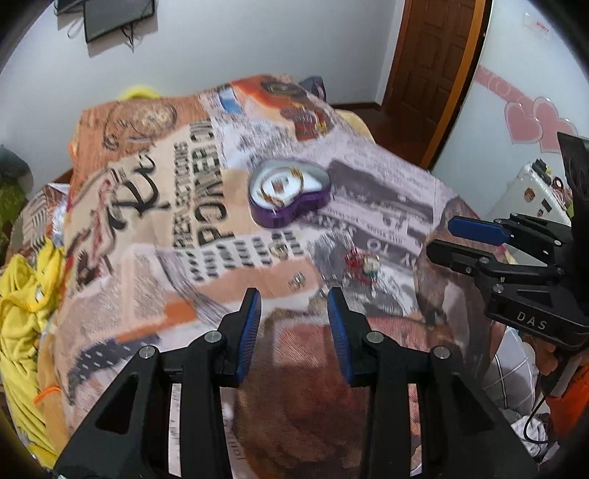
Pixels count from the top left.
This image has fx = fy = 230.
Taking depth into account, the spot at x=228, y=293 and the spot at x=134, y=322 are 0.084m apart.
A string stretched from the spot at x=382, y=79 to the spot at x=233, y=357 would measure 2.404m.
Of the spot at x=382, y=79 and the spot at x=134, y=322, the more distant from the viewpoint is the spot at x=382, y=79.
As the crow flies, the spot at x=172, y=115 to the spot at x=401, y=253 is 0.595m.
Out of the spot at x=233, y=357 and the spot at x=401, y=253, the one further from the camera is the spot at x=401, y=253.
